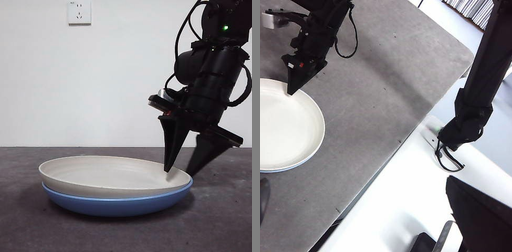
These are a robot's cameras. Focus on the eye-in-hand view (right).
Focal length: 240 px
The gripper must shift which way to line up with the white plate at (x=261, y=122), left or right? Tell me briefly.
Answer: Left, that's it.
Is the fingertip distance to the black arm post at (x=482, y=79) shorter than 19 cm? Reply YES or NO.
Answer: NO.
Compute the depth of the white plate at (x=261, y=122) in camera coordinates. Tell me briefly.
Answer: Somewhere near 45.7 cm.
